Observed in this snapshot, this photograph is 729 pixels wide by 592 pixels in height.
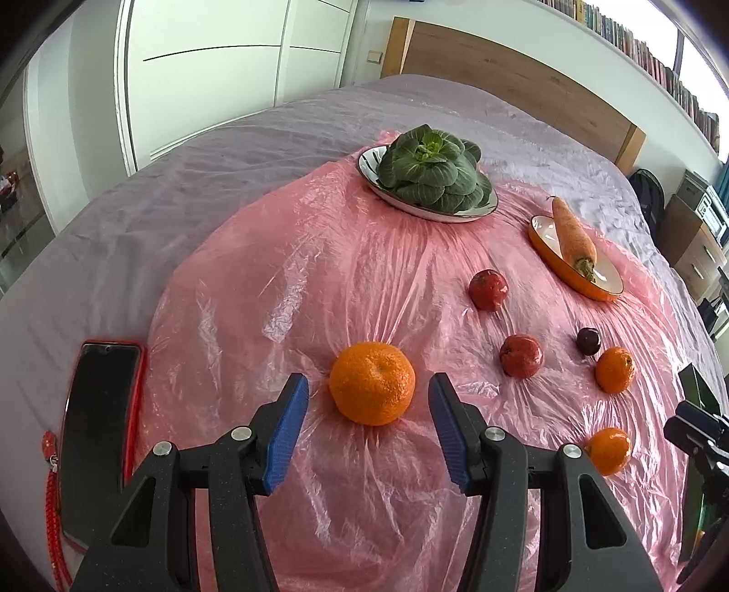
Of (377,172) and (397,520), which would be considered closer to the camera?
(397,520)

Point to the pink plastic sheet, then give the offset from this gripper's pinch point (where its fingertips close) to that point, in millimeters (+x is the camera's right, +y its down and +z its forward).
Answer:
(292, 283), offset (-45, -50, 37)

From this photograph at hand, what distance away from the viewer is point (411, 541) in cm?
10.0

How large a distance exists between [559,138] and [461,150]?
109.6 centimetres

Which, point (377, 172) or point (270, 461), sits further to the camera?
point (377, 172)

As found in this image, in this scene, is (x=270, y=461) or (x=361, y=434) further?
(x=361, y=434)

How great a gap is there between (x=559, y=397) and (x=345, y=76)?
6.199 feet

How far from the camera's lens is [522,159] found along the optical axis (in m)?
0.578

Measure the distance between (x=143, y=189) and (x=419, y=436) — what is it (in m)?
0.388

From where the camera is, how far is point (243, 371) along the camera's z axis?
136mm

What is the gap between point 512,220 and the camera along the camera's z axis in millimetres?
340

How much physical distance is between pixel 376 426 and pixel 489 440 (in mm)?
74

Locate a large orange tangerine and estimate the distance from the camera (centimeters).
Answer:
[372, 384], 12.8 centimeters

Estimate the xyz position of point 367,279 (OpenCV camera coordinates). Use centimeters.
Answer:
(0.1, -1.9, 19.1)

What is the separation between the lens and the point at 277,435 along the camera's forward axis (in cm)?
7.6

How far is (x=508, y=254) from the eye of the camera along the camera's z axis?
0.265 meters

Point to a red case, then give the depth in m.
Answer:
(135, 410), 0.119 m

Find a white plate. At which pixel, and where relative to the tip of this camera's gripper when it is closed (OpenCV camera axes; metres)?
(372, 171), offset (0.008, -0.203, 0.188)

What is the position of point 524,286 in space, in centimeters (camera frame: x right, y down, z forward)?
(15.1, -2.0, 23.6)

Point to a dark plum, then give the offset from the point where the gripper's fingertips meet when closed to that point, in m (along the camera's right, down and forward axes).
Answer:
[588,340], offset (0.204, -0.004, 0.065)

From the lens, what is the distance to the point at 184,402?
12.2 cm

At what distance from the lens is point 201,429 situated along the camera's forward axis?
11.6 centimetres
